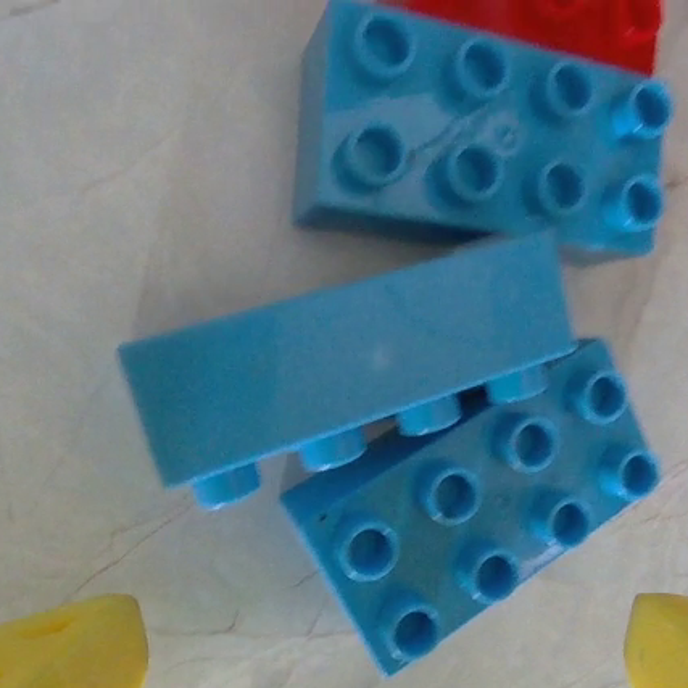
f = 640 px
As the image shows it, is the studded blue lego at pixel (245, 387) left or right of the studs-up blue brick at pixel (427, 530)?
Left
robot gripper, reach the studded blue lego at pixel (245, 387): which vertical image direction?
Up
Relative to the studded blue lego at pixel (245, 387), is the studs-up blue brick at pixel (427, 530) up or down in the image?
Down
